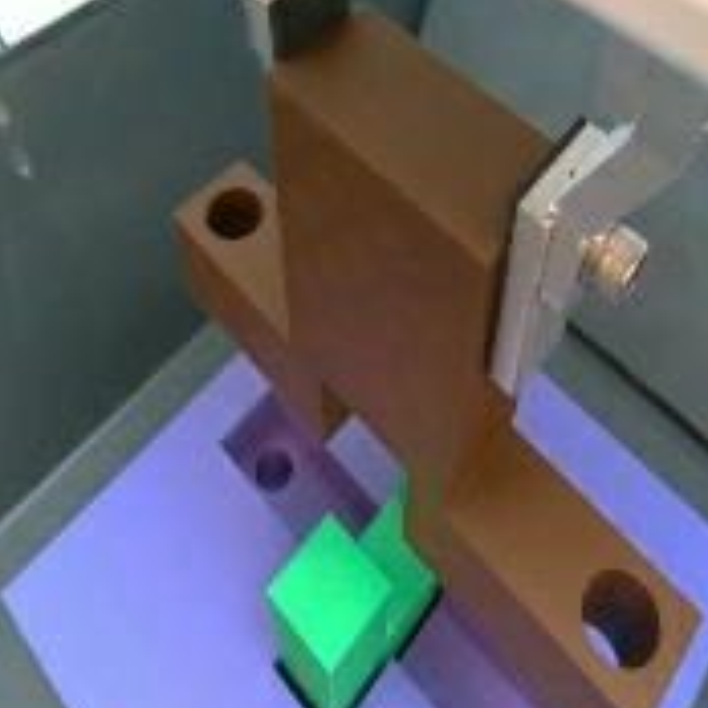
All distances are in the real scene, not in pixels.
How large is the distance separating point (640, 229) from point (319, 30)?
29.0 centimetres

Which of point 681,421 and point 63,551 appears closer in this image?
point 63,551

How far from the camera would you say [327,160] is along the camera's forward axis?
0.13m

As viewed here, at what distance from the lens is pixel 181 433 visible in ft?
0.98

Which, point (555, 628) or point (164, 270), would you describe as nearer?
point (555, 628)

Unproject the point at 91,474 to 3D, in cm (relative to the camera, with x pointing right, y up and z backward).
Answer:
(-14.2, -4.9, -34.7)

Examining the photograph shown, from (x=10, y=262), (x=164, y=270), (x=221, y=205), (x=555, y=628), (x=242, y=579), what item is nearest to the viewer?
(x=555, y=628)

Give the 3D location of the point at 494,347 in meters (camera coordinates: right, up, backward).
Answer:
(0.028, 0.001, -0.124)

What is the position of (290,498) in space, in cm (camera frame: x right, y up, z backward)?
(-3.0, -5.3, -30.7)

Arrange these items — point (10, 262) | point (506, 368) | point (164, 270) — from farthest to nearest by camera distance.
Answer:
point (164, 270) → point (10, 262) → point (506, 368)

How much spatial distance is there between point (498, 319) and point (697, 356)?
0.955 ft

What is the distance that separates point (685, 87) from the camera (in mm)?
85

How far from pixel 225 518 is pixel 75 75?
0.17 meters

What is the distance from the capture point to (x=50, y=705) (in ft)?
0.96

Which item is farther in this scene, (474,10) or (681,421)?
(474,10)

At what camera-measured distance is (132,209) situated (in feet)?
1.11

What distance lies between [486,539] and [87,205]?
24.8 cm

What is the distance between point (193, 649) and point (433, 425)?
0.515 feet

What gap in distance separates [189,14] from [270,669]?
0.24m

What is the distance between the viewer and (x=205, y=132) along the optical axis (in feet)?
1.17

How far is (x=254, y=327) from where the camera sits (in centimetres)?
20.4

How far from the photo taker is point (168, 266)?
0.36m

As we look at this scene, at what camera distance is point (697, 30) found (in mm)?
67
